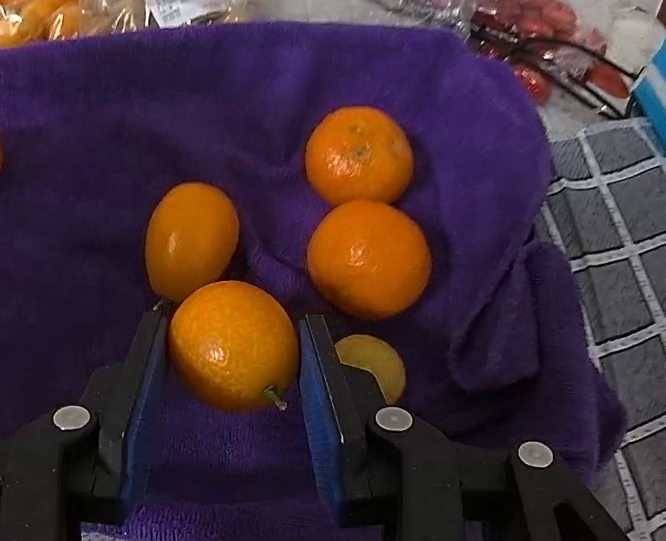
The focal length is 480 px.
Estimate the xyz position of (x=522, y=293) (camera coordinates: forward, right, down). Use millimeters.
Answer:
(148, 62, 9)

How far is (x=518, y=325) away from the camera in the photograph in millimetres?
145

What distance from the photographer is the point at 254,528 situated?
0.352 ft

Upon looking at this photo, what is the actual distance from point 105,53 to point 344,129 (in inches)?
4.95

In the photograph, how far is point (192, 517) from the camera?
10.6cm

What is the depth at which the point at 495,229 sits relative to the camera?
167 mm

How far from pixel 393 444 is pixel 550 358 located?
0.085m

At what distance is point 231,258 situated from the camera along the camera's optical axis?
16.3 centimetres

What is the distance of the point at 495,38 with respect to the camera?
0.762 ft

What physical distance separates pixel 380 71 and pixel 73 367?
0.178 metres

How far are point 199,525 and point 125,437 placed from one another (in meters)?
0.050

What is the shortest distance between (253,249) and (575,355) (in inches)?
4.68

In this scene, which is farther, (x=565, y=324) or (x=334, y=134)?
(x=334, y=134)

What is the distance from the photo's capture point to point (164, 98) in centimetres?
20.7

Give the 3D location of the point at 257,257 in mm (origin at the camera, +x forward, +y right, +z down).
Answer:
(174, -28, -5)

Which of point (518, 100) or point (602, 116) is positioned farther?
point (602, 116)

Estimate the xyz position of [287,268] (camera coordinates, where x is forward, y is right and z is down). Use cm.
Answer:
(17.1, -1.6, -0.1)

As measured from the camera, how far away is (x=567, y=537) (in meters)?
0.061

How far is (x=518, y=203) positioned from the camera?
165 millimetres

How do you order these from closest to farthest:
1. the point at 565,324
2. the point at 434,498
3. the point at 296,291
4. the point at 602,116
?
1. the point at 434,498
2. the point at 565,324
3. the point at 296,291
4. the point at 602,116

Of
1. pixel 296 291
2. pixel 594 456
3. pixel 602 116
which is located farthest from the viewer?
pixel 602 116

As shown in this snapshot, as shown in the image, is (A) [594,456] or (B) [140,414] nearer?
(B) [140,414]

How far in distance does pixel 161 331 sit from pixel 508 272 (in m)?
0.111
